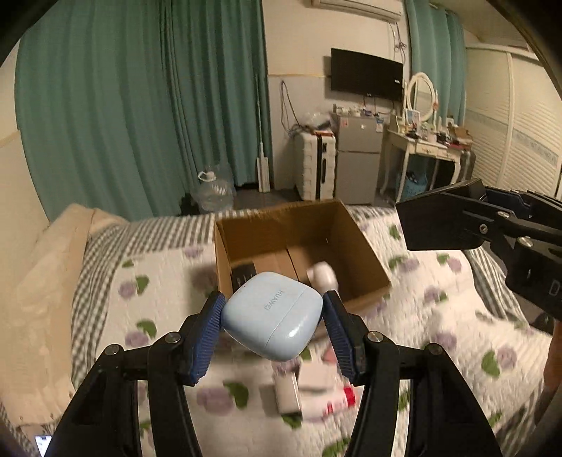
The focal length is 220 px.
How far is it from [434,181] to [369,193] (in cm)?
98.7

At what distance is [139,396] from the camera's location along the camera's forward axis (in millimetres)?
187

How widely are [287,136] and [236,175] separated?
64.9cm

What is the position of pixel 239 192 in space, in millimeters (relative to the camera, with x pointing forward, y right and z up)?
(2217, -433, 379)

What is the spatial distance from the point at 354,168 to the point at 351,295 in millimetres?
1559

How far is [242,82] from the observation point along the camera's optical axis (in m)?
1.66

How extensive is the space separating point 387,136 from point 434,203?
213.4 cm

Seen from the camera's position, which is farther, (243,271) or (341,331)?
(243,271)

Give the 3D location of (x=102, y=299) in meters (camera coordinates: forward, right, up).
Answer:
(0.299, -0.349, -0.133)

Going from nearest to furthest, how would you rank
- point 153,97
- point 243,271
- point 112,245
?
point 243,271
point 112,245
point 153,97

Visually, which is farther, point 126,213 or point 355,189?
point 355,189

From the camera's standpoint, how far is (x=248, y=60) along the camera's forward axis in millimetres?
1527

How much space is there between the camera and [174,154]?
1.80m

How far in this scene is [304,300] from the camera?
0.10 metres

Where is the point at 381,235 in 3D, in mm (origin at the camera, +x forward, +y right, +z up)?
(452, 227, -14)

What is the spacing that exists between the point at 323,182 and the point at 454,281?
1.50 metres

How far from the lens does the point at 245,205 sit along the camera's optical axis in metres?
2.00

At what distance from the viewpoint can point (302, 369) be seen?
250 millimetres

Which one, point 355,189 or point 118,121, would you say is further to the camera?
point 355,189

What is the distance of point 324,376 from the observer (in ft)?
0.79

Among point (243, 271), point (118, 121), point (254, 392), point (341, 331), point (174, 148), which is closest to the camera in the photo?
point (341, 331)

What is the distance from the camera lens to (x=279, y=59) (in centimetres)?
150.6

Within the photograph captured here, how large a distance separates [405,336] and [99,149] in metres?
1.47
